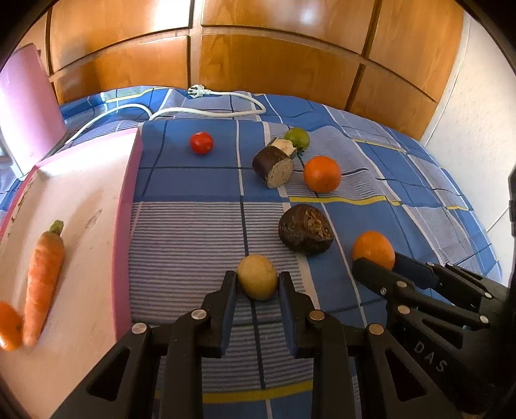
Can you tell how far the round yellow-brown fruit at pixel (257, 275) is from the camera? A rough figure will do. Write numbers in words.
eleven centimetres
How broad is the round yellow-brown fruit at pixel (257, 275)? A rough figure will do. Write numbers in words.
two centimetres
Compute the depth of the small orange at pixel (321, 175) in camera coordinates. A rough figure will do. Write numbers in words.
eighteen centimetres
